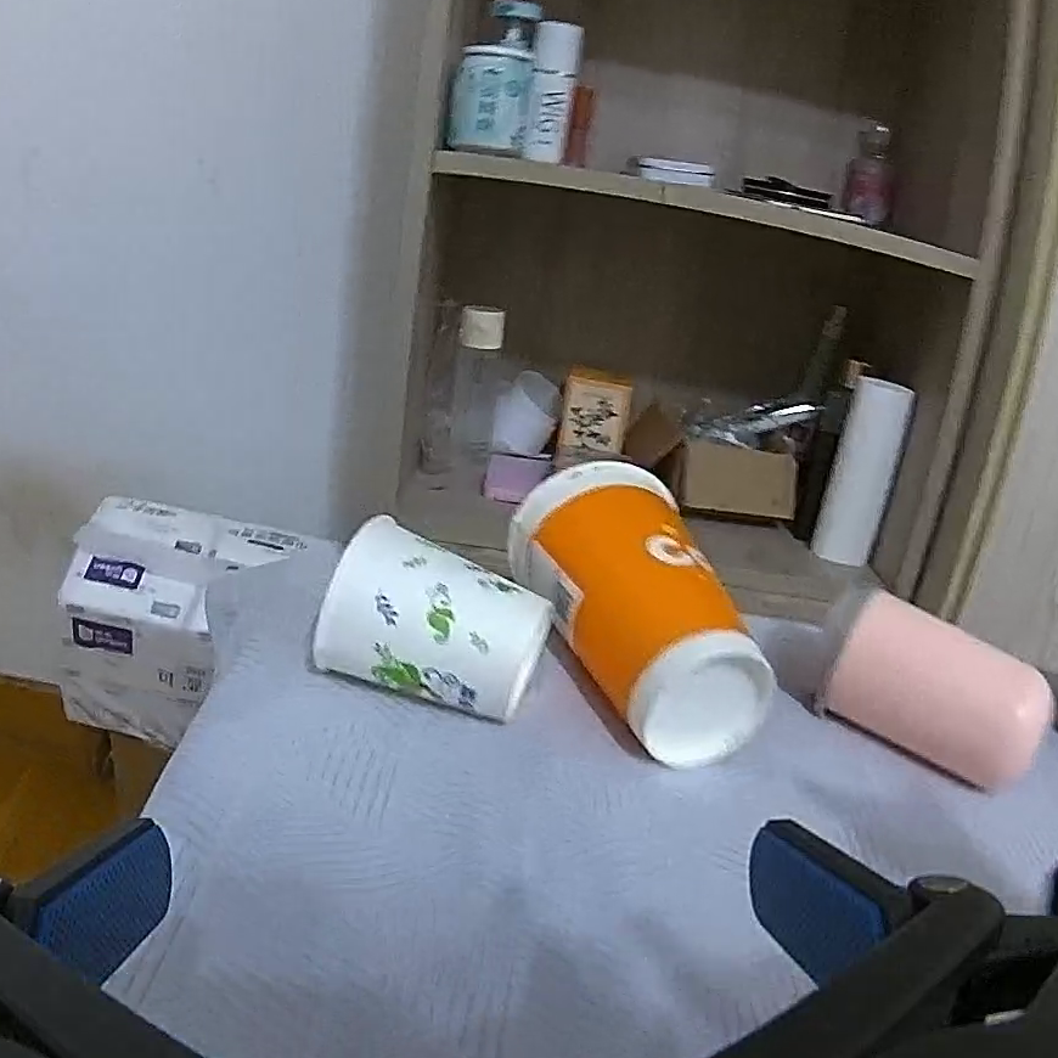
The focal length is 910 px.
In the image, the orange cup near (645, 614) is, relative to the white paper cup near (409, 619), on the right.
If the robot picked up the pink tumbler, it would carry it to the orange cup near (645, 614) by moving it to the left in the frame.
